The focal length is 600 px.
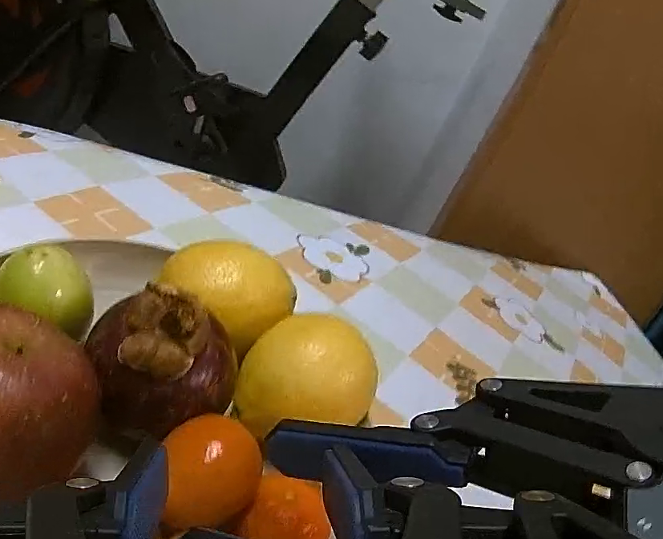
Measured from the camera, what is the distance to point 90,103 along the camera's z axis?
1061 millimetres

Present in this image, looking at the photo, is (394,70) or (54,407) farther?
(394,70)

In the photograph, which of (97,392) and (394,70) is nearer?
(97,392)

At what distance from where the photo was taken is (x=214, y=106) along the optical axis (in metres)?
0.814

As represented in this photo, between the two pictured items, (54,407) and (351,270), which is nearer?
(54,407)

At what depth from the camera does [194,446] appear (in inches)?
6.99

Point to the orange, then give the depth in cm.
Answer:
(210, 470), 17.4 cm

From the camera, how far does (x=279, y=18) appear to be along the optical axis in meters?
1.174

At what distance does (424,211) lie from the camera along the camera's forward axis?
1.273 meters

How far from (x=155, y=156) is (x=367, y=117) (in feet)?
1.500

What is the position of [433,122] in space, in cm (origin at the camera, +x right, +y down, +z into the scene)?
(22.1, -31.2, 124.1)

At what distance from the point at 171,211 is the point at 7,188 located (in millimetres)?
108

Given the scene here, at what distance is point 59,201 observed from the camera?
13.03 inches

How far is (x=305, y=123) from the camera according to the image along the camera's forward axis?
127.3cm

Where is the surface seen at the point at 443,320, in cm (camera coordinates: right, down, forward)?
(8.1, 3.5, 42.4)

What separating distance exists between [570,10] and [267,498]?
59.9 centimetres

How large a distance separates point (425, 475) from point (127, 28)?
1.011 metres

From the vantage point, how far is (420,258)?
0.495 m
